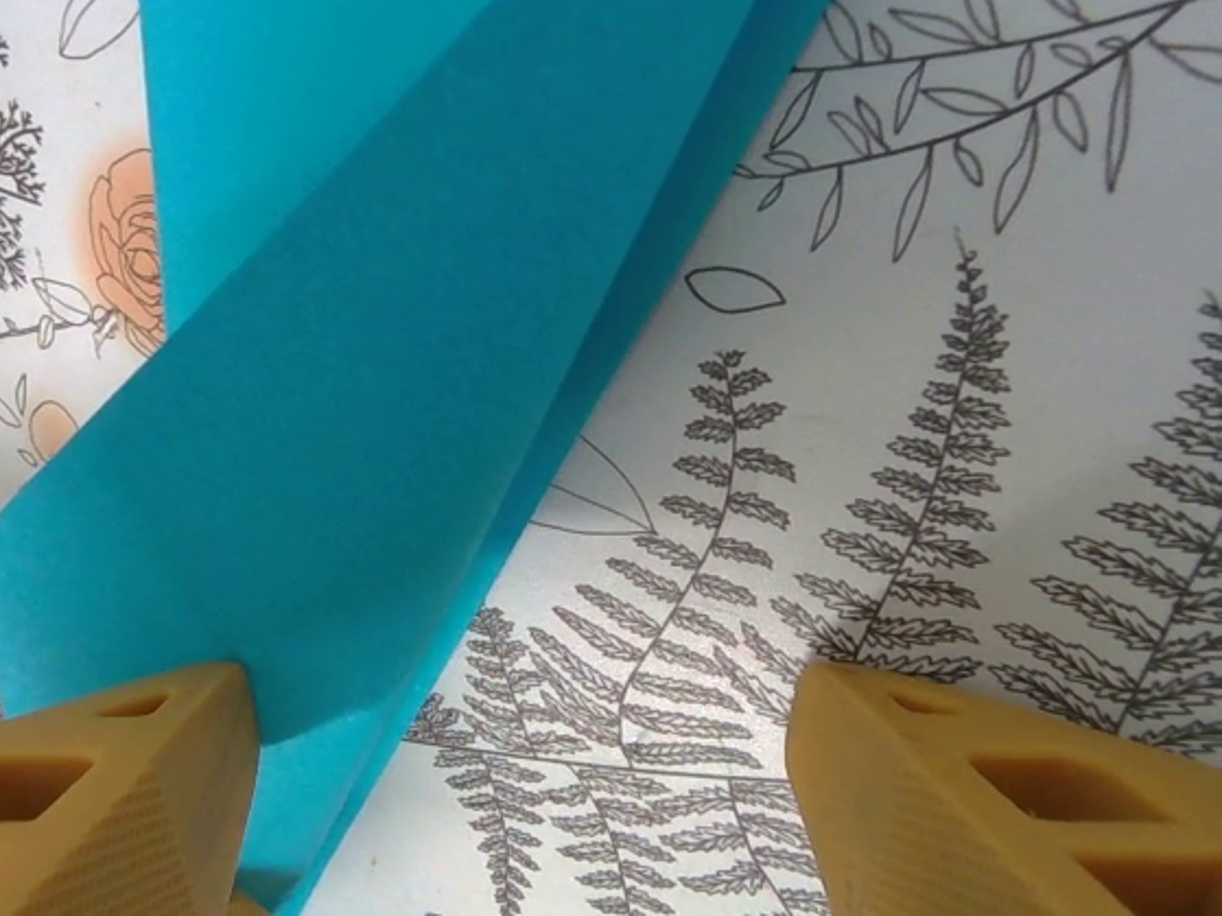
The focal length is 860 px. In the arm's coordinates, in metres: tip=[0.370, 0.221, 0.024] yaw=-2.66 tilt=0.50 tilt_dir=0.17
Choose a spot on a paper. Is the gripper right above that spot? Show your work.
Paper: at (392, 302)
Where the gripper would land: (574, 647)
Error right in the image ≈ -0.010 m
Error up in the image ≈ 0.045 m
Image right, in the arm's axes = (cos(yaw), sin(yaw)) = (cos(-2.66), sin(-2.66)) = (-0.886, -0.463)
Image up, in the arm's axes = (-sin(yaw), cos(yaw)) = (0.463, -0.886)
Move = error right × image right + error up × image up = -0.010 × (-0.886, -0.463) + 0.045 × (0.463, -0.886) = (0.030, -0.035) m
New position = tip + move = (0.370, 0.221) + (0.030, -0.035) = (0.400, 0.186) m
Length of the move = √(0.030² + (-0.035)²) = 0.046 m
Lined up (within 0.02 m)? 0.046 ≥ 0.02, so no
